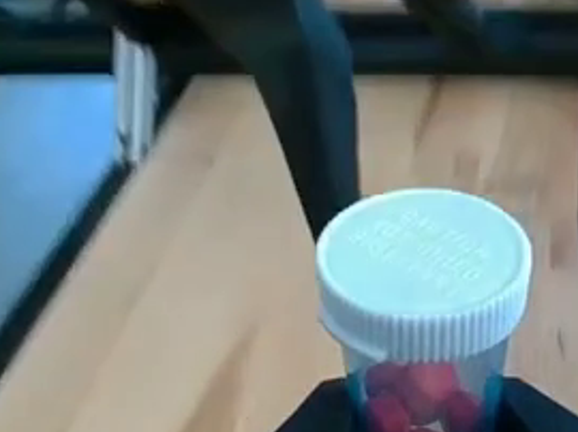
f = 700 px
Estimate the ribbed white cap's real width, not how big it looks in the image.
2.5 centimetres
Say the depth of the ribbed white cap.
8.7 centimetres
